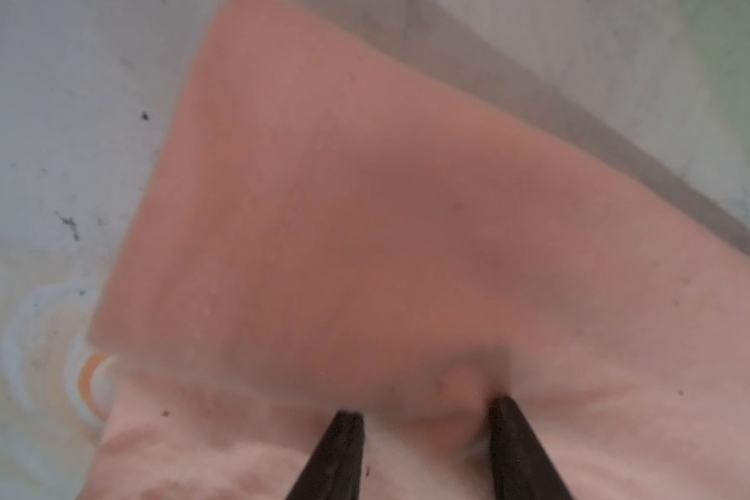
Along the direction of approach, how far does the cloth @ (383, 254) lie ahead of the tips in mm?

Roughly 10 millimetres

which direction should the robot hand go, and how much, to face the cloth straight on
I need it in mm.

9 millimetres to the left / 39 millimetres up

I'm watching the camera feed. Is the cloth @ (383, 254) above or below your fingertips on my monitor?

Above

